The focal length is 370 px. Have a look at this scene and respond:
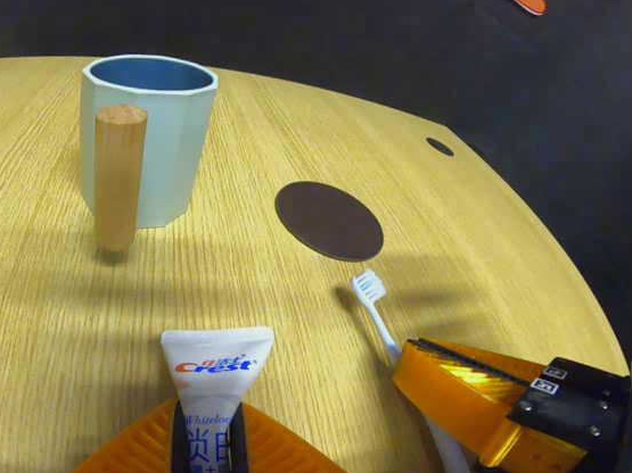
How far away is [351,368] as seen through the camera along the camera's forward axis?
0.199m

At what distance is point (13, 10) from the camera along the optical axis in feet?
0.891

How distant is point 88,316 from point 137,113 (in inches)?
4.60

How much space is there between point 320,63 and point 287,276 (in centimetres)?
42.5

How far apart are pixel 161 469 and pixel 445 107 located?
2.299 ft

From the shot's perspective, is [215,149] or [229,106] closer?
[215,149]

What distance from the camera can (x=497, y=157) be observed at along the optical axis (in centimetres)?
75.3

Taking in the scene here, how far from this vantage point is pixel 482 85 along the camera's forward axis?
57.5 cm

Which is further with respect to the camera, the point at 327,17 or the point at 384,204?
the point at 327,17

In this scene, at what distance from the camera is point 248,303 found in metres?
0.203

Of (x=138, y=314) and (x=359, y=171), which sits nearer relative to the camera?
(x=138, y=314)

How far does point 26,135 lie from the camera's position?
0.733ft

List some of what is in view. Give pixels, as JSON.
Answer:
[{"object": "toothpaste", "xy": [211, 380]}]

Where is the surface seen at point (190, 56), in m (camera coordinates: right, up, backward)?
(-0.157, 0.298, -0.442)

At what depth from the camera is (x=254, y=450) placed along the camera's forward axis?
0.095m

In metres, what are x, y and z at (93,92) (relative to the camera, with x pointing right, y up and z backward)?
(-0.102, 0.084, -0.141)

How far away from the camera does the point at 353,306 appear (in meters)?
0.236
